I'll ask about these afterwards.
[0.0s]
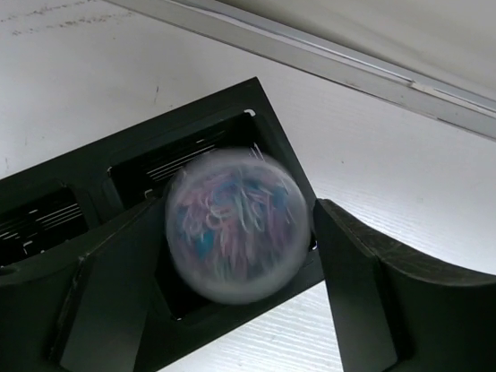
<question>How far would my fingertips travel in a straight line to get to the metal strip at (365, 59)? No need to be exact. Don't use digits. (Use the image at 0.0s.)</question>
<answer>Twenty-seven centimetres.</answer>
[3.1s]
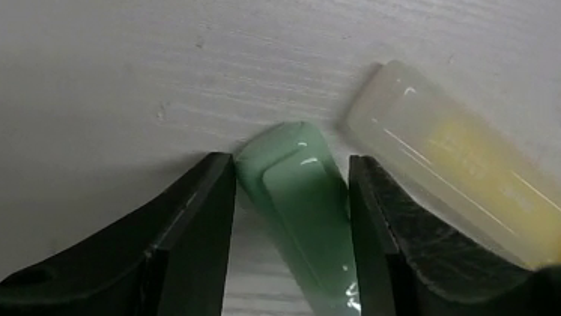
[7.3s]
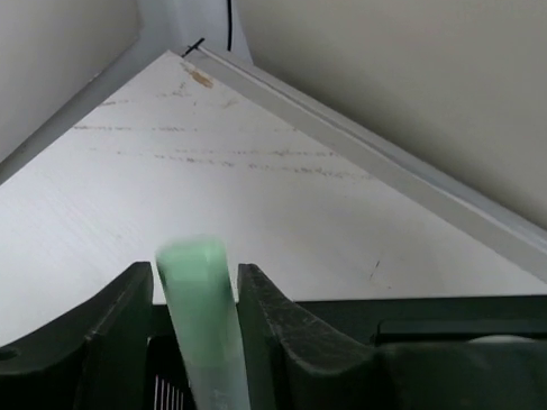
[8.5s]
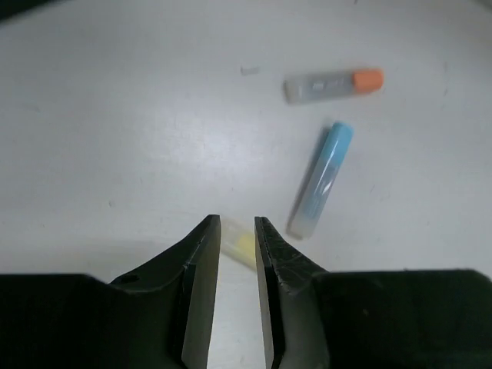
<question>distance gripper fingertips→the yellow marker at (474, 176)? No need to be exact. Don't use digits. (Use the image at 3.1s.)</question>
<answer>Five centimetres.</answer>
